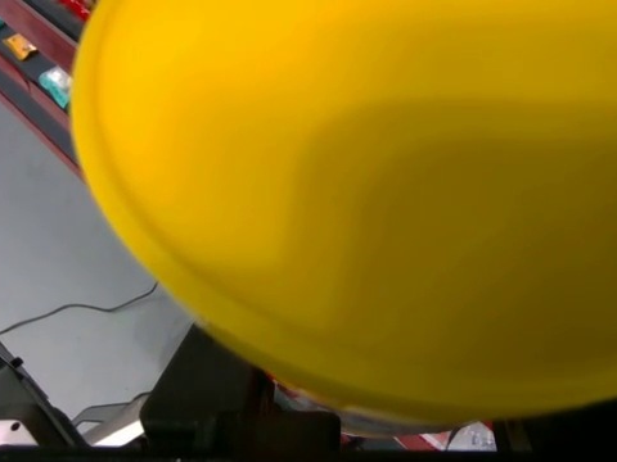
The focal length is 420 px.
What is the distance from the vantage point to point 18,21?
53.6 centimetres

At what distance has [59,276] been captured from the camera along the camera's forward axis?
1.38 meters

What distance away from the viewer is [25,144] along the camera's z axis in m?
1.61

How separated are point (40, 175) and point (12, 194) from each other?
0.353 ft

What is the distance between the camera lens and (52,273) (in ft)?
4.54

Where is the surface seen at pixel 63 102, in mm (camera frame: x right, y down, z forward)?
(-558, -296, 1013)

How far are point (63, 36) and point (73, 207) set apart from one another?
3.709ft

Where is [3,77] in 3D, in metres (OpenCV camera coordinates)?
(-1.114, -0.564, 1.637)

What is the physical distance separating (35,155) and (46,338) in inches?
26.83

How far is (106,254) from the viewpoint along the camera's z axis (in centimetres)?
138.9

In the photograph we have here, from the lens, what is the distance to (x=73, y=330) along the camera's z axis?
1.30 meters

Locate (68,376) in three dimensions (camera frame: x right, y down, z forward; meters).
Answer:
(-0.674, 0.413, 1.246)

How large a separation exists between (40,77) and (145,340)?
736 mm

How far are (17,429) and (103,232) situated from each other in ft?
3.64

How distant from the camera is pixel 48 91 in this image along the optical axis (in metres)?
1.03

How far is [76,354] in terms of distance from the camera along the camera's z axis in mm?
1268

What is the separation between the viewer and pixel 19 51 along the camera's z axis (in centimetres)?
111.9
